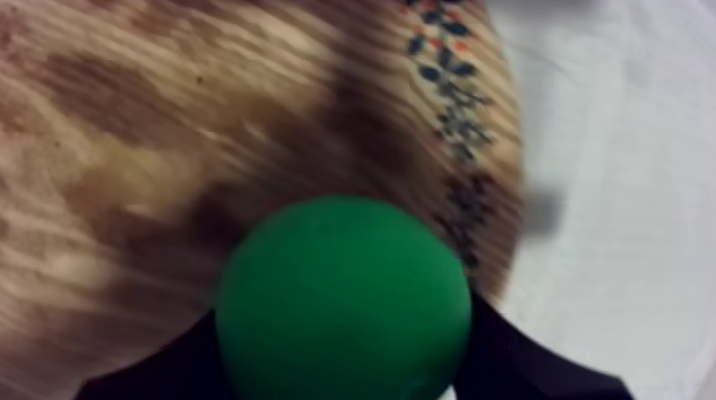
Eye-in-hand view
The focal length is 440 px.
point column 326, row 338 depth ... 8.8 cm
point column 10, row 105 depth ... 11.6 cm
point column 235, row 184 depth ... 13.9 cm
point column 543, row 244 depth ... 16.9 cm
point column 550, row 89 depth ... 14.8 cm
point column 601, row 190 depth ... 16.5 cm
